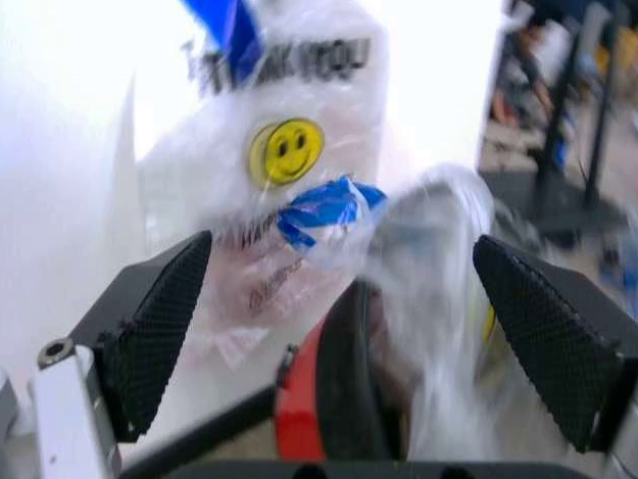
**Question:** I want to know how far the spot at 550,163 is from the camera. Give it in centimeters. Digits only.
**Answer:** 134.4

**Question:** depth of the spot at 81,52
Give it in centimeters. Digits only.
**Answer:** 30.1

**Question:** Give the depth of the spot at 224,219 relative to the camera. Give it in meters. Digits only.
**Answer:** 0.365

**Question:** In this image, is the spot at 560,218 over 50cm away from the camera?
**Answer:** yep

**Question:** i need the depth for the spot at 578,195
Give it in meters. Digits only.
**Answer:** 1.179

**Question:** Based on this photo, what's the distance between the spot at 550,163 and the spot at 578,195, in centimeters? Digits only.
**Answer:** 20.1

